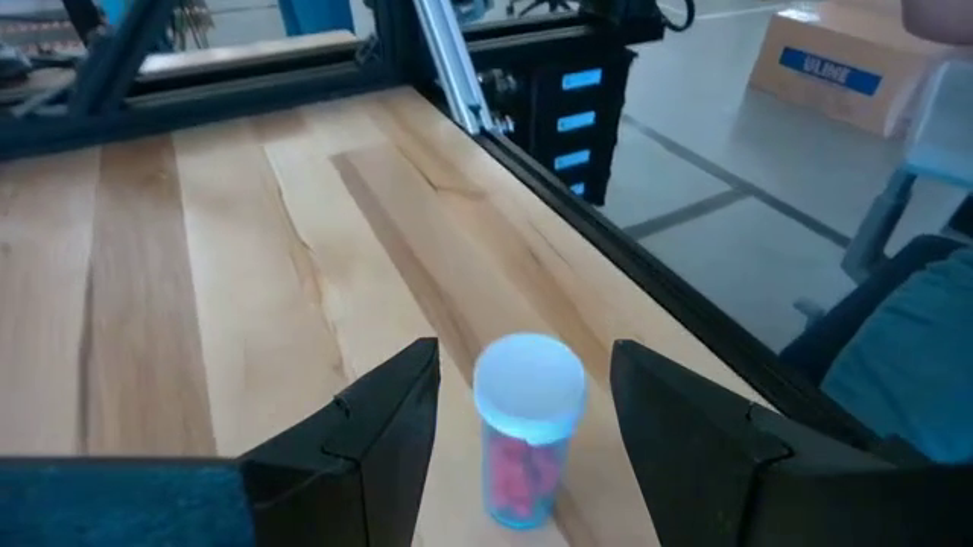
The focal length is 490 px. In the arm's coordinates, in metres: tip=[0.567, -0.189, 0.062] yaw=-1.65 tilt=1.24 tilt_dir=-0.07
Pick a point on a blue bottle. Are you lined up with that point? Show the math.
Blue bottle: at (523, 429)
Going straight down, the gripper lands at: (534, 384)
Error right in the image ≈ -0.002 m
Error up in the image ≈ -0.009 m
Image right, in the arm's axes = (cos(yaw), sin(yaw)) = (cos(-1.65), sin(-1.65)) = (-0.079, -0.997)
Image up, in the arm's axes = (-sin(yaw), cos(yaw)) = (0.997, -0.079)
Move = error right × image right + error up × image up = -0.002 × (-0.079, -0.997) + (-0.009) × (0.997, -0.079) = (-0.009, 0.003) m
Goal = tip + move = (0.567, -0.189) + (-0.009, 0.003) = (0.558, -0.186) m
Length of the move = √((-0.009)² + 0.003²) = 0.009 m
Lined up (within 0.02 m)? 0.009 < 0.02, so yes
